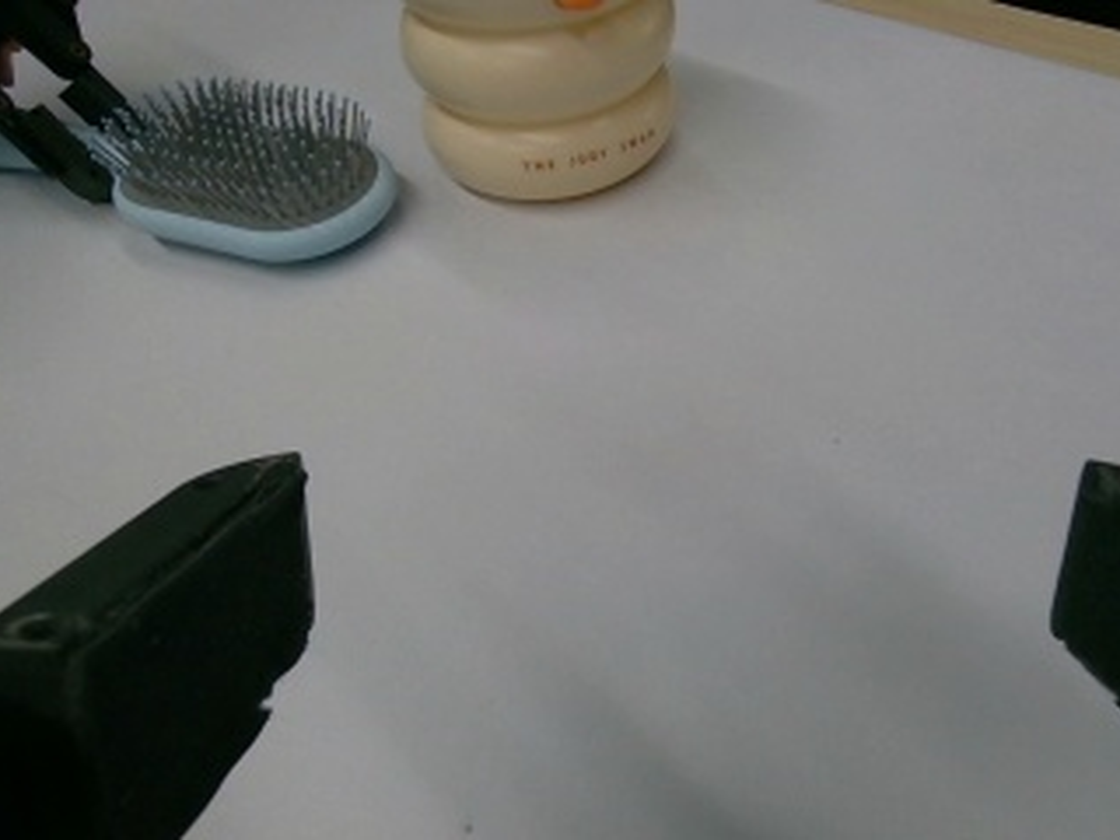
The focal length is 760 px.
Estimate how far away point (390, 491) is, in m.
0.21
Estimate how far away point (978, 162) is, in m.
0.29
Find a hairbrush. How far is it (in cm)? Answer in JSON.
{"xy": [250, 166], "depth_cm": 28.7}
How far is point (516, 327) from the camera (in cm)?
25.4
